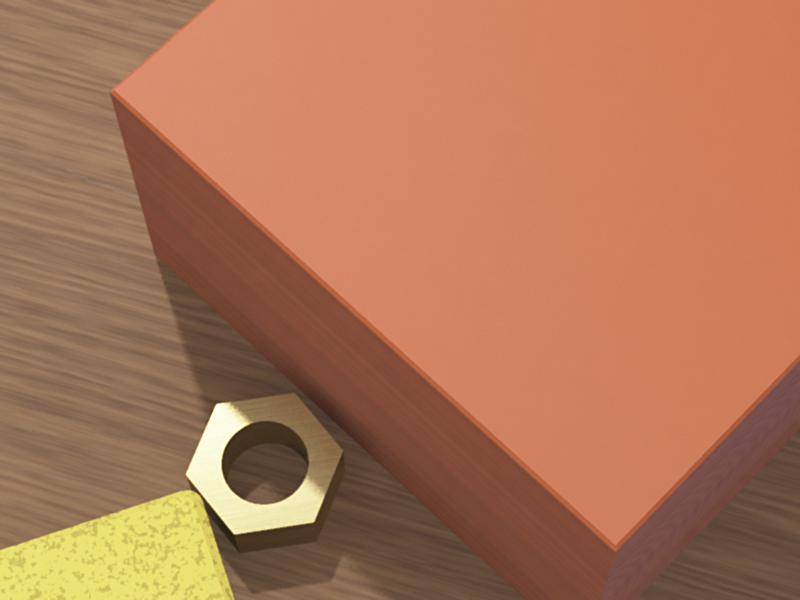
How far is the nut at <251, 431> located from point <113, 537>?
5 centimetres
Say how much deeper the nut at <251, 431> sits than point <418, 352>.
8 centimetres
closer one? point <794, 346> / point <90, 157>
point <794, 346>
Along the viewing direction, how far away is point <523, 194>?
47 centimetres
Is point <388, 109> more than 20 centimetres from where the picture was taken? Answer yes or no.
yes
